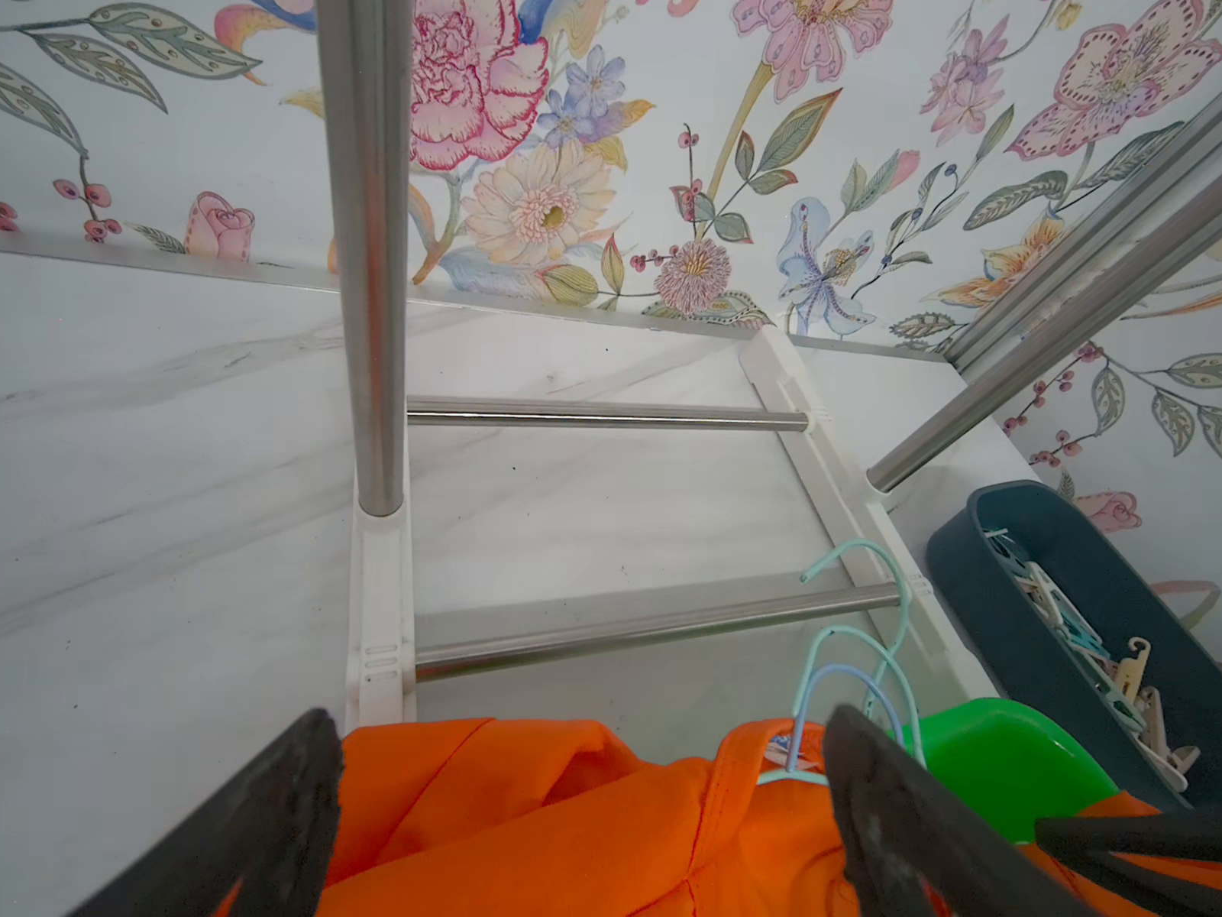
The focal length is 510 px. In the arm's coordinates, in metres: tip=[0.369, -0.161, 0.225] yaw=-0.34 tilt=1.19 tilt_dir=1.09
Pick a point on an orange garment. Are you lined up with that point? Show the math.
Orange garment: at (496, 816)
Spot straight below the gripper: (489, 811)
Gap right in the picture ≈ 0.003 m
Gap up in the picture ≈ -0.001 m
Picture right, in the arm's axes = (cos(yaw), sin(yaw)) = (cos(-0.34), sin(-0.34)) = (0.943, -0.333)
Picture up, in the arm's axes = (-sin(yaw), cos(yaw)) = (0.333, 0.943)
Move = gap right × picture right + gap up × picture up = 0.003 × (0.943, -0.333) + (-0.001) × (0.333, 0.943) = (0.002, -0.002) m
Target = tip + move = (0.369, -0.161) + (0.002, -0.002) = (0.371, -0.163) m
Distance to move = √(0.002² + (-0.002)²) = 0.003 m
Lined up (within 0.02 m)? 0.003 < 0.02, so yes
